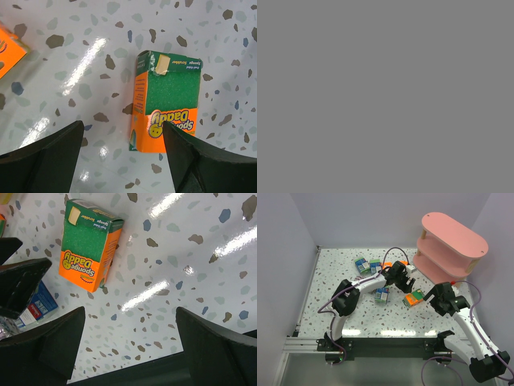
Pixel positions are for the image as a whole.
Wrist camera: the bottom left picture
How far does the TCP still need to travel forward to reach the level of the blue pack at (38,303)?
11.1 cm

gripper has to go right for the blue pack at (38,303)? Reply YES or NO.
NO

